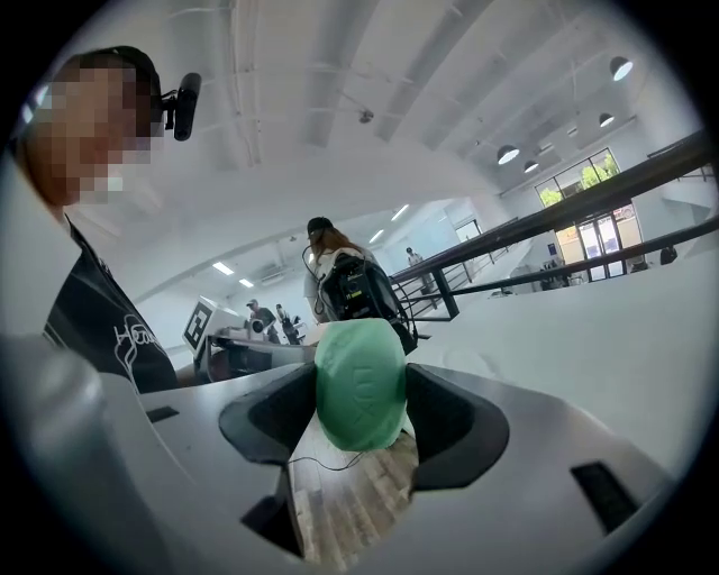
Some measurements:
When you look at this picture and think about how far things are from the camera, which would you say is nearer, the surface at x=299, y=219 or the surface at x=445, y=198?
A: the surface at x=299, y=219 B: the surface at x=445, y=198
A
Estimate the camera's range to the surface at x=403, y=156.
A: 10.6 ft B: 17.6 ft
A
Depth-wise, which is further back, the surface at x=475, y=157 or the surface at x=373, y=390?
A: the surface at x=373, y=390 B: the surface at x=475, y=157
B
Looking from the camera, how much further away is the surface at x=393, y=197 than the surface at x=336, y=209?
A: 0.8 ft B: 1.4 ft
B
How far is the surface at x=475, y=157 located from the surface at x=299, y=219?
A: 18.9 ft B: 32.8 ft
A
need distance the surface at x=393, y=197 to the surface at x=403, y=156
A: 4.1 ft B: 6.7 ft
A
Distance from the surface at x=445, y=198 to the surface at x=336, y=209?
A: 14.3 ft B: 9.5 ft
B
